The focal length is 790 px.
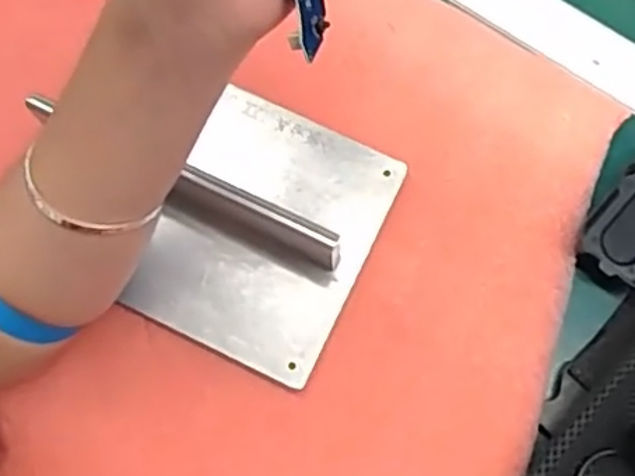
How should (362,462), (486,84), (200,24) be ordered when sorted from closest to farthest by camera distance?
(200,24) → (362,462) → (486,84)

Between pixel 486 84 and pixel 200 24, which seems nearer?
pixel 200 24

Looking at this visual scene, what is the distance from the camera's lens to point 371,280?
449mm

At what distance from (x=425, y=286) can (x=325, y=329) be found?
2.54 inches

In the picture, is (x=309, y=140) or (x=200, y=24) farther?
(x=309, y=140)

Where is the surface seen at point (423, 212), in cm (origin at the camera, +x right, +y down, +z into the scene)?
(6.2, -1.5, 45.6)

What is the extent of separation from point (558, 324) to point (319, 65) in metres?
0.211

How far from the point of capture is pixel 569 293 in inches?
17.34

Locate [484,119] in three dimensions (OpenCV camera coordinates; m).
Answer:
(0.102, -0.072, 0.471)

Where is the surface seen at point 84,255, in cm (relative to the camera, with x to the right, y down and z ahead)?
(-10.1, 0.7, 35.0)

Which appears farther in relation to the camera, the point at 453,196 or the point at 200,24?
the point at 453,196

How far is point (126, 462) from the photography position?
1.411ft

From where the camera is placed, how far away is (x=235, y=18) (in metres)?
0.270

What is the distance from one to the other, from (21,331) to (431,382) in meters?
0.212

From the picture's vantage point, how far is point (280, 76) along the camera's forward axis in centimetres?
48.2

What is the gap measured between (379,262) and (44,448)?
202mm

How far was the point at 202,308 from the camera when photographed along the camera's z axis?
0.436 m

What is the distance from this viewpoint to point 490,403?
42.9cm

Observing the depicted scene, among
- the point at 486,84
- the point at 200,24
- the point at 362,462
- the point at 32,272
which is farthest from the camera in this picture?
the point at 486,84

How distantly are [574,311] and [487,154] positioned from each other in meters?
0.104

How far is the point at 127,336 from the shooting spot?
0.442 meters

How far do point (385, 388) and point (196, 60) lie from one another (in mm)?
228

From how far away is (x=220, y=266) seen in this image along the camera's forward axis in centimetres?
44.0
